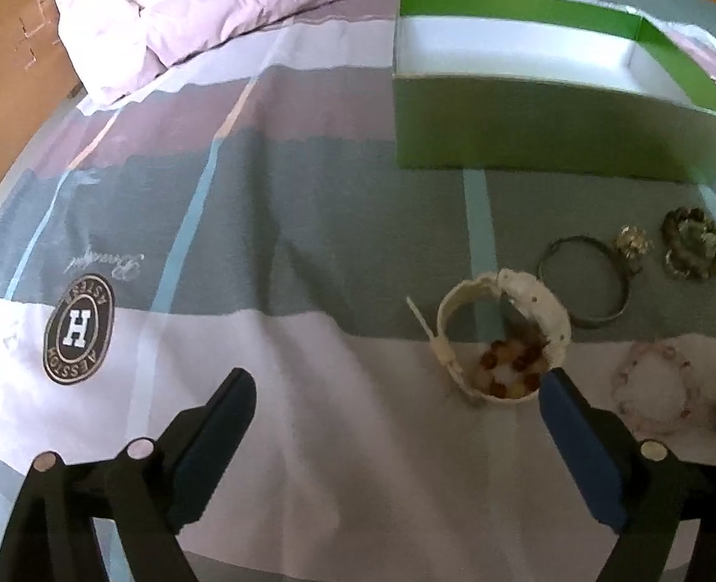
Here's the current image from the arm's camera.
The distance from the camera to the gold charm at (635, 243) is 0.181 m.
The actual distance between the gold charm at (635, 243) and the striped bedspread at (208, 219) is close to 0.275 m.
A string stretched from the green box at (563, 134) to the surface at (156, 208) would measure 0.292 m.
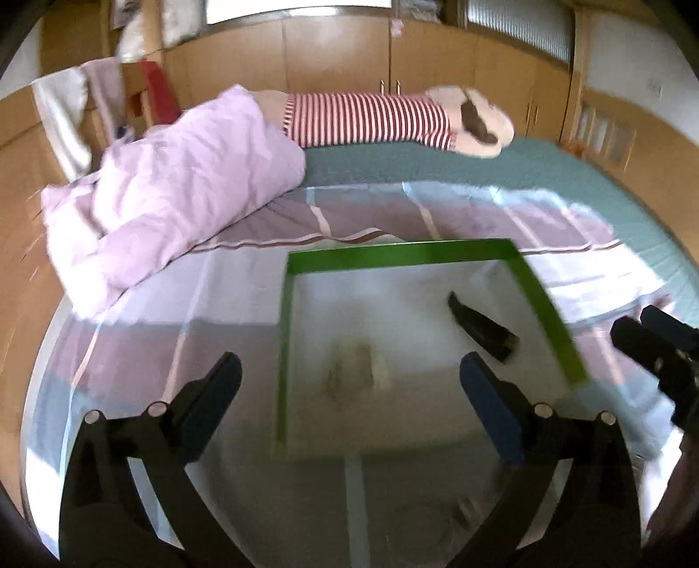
The distance from the camera to the black watch at (483, 328) is 0.268 m.
The actual distance between the cream watch at (356, 369) and the crumpled pink duvet at (175, 210) is close to 0.356 m.
A string stretched from the black watch at (483, 328) to the green-rimmed box at (393, 256) would measure 0.130 m.
